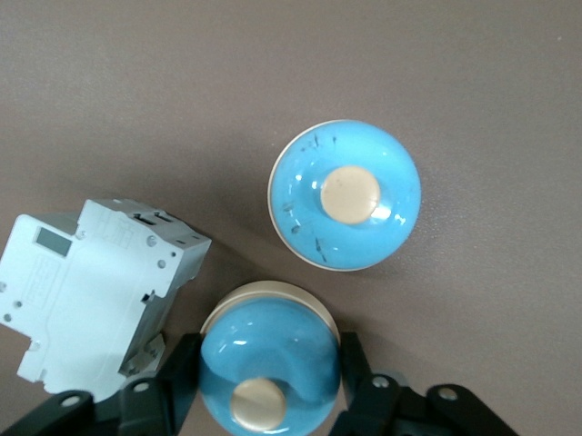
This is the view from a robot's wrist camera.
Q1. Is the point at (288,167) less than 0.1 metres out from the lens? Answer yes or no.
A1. No

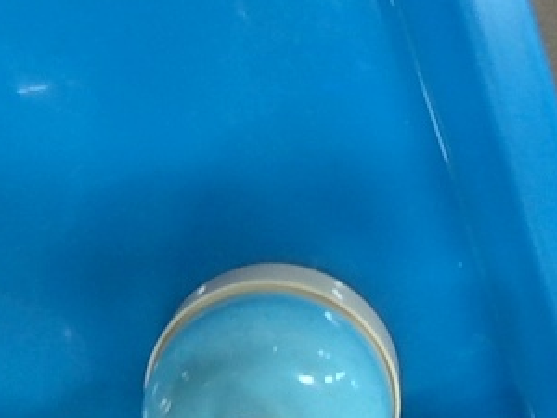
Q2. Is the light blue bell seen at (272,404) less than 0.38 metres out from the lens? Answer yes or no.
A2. Yes

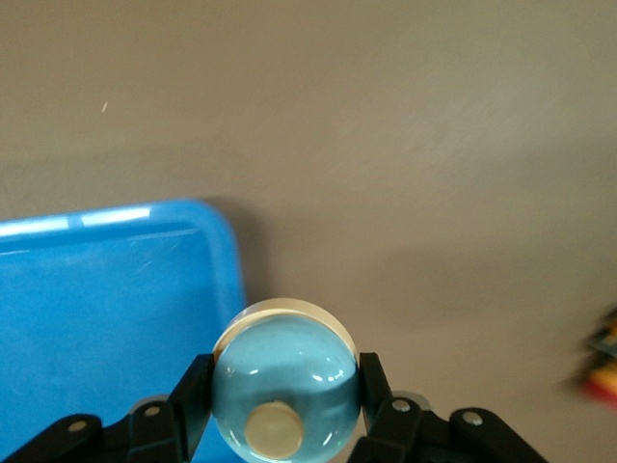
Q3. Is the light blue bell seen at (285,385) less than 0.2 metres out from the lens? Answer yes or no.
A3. Yes

